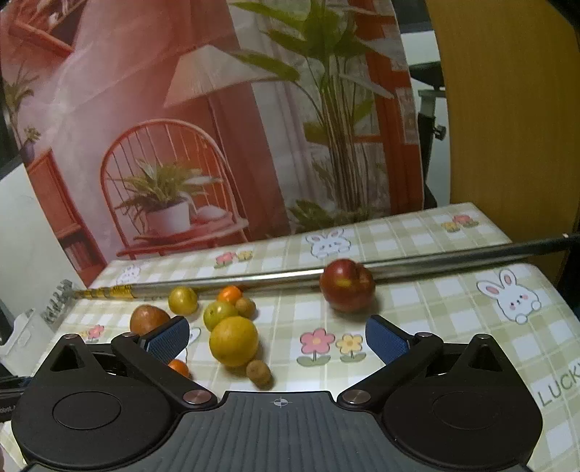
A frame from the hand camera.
Sweeping the brown round fruit at (148,317) farther from the red apple: fingers go on which side of the brown round fruit at (148,317), left or right, in the camera view?

right

When the brown round fruit at (148,317) and the red apple are slid together sideways, which edge of the brown round fruit at (148,317) makes contact, right or left?

right

